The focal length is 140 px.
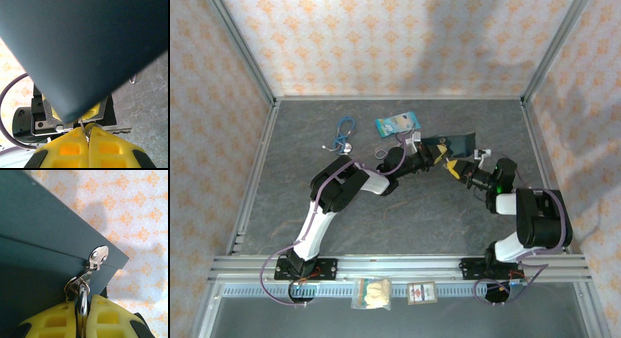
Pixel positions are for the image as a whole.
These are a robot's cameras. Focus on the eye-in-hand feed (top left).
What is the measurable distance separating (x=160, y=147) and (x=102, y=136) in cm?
18.0

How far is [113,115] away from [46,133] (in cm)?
8.3

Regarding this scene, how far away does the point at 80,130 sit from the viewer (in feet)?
0.282

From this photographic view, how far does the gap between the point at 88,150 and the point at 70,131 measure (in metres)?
0.022

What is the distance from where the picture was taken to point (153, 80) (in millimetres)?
231

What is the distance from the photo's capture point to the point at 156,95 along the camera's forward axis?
0.222 m

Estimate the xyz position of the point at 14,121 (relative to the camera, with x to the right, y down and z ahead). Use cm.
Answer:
(-11.1, 6.0, 22.4)

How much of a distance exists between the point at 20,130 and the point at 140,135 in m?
0.217

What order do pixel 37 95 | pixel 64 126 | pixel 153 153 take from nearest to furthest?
pixel 64 126 < pixel 37 95 < pixel 153 153

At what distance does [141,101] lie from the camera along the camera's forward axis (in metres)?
0.265

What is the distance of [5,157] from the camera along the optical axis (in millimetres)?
315

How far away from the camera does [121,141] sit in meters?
0.071

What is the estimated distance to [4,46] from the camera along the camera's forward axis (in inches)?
33.56

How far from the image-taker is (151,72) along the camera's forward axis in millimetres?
240

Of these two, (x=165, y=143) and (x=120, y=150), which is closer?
(x=120, y=150)

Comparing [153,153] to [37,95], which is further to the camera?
[153,153]

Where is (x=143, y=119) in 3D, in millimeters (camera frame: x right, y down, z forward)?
(114, 68, 256)
